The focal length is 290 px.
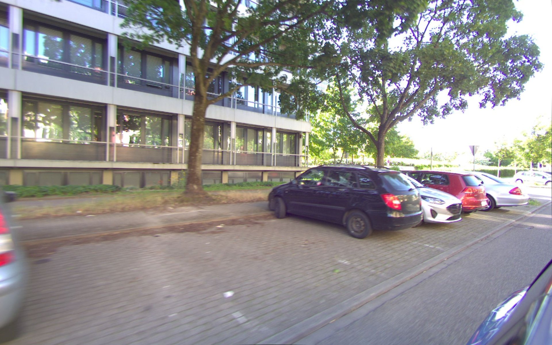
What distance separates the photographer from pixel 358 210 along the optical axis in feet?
20.1

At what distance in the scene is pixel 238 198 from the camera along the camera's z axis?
985cm

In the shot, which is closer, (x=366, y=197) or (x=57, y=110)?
(x=366, y=197)

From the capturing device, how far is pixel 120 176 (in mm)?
16293

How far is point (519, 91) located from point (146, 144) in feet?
69.7

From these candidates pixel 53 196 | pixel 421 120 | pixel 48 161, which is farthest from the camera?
pixel 421 120

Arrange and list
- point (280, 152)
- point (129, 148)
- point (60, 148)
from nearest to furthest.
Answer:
point (60, 148)
point (129, 148)
point (280, 152)

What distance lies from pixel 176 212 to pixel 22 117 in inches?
459

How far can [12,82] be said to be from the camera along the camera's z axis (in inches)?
486

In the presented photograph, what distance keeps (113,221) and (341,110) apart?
16434 millimetres

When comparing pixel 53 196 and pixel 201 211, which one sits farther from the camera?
pixel 53 196

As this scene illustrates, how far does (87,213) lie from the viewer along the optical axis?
22.4 feet

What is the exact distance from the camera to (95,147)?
15.5 metres

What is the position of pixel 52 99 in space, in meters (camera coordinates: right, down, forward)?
(-10.97, -3.35, 14.25)

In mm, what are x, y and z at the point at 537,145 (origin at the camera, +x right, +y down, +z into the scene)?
(25779, -2259, 27724)

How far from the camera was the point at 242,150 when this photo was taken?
20245 millimetres

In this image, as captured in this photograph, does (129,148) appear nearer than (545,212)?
No

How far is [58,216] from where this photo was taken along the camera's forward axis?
255 inches

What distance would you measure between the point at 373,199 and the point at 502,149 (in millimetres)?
40773

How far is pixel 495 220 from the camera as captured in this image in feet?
27.6

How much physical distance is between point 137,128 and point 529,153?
36.1 metres

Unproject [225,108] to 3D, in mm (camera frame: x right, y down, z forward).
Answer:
(-3129, -3933, 19210)

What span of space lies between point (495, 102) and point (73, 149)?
2274cm
